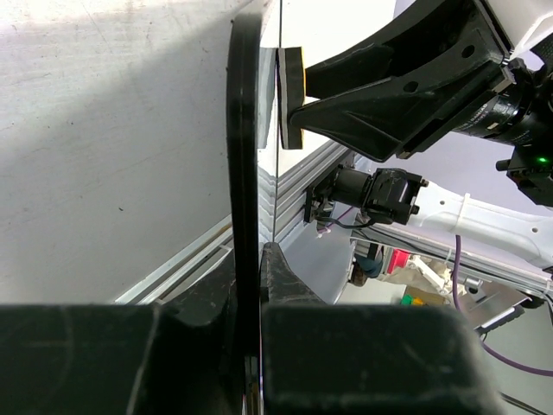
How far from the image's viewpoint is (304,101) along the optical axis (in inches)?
9.14

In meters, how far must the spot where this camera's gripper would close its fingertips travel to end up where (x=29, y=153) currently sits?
0.123

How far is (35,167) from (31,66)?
4.8 cm

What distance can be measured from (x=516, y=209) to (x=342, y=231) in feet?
1.252

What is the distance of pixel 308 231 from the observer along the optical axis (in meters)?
0.601

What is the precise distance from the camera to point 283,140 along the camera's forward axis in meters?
0.251

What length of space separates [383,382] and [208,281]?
0.073 meters

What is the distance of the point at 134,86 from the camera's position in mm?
206

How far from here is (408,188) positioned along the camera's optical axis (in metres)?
0.522

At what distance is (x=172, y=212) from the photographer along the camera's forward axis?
272mm

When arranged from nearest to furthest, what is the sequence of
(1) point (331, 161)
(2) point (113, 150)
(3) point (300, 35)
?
(2) point (113, 150) → (3) point (300, 35) → (1) point (331, 161)

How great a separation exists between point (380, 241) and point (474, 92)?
0.779 meters

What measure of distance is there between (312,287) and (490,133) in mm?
554

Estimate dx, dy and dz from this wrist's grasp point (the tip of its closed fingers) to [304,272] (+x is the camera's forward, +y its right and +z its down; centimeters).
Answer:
(51.0, 7.3, 10.3)

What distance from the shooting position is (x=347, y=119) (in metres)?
0.235

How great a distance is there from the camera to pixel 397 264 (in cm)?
178.4

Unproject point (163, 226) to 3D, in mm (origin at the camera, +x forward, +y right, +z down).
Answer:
(268, -84, 13)

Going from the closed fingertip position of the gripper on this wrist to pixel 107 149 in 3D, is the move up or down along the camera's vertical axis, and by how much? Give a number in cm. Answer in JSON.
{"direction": "up", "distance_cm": 5.4}

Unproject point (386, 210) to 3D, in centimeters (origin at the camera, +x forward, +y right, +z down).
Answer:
(53.1, 18.3, 0.0)

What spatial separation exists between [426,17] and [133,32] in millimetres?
180

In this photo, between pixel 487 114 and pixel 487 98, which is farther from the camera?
pixel 487 114

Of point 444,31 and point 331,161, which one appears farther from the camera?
point 331,161

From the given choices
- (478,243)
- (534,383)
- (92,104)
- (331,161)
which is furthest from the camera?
(534,383)

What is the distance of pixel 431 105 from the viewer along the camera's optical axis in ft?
0.695

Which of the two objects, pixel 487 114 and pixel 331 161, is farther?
pixel 331 161

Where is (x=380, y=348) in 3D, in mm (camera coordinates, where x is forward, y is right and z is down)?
(31, 10, 13)

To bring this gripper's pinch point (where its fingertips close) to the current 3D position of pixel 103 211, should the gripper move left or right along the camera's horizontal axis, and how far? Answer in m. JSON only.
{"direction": "left", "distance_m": 0.100}
